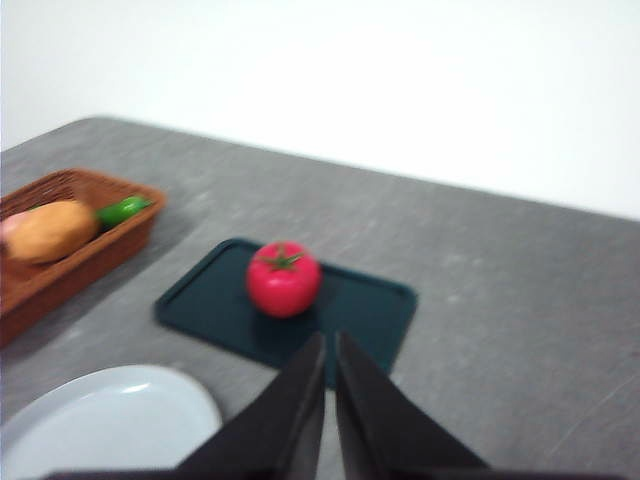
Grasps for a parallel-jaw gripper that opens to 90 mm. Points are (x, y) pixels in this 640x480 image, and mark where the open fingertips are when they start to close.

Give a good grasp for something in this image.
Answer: [[241, 285], [325, 280]]

